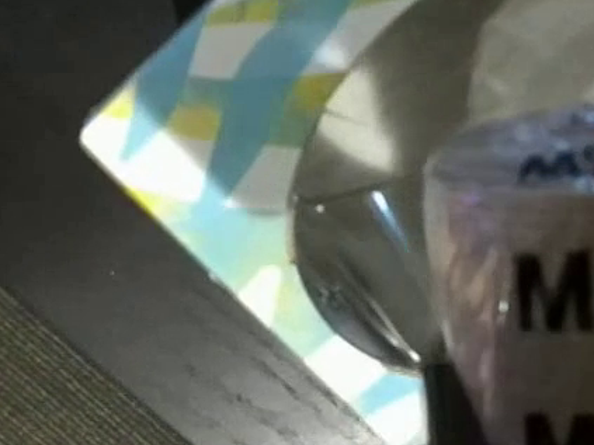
[request] Measure how far the surface at <541, 268> and the spot @ <236, 122> are from each other. Answer in centimeters.
[reply] roughly 7.8 cm
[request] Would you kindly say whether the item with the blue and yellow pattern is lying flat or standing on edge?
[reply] Lying flat
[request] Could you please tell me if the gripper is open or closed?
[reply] I'm sorry, but I can't tell whether the gripper is open or closed, as its jaws aren't clearly in view.
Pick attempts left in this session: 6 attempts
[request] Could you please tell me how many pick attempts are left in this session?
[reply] There are 6 attempts left in this session.
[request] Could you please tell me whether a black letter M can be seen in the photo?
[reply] Yes, a black letter M can be seen on the right side.
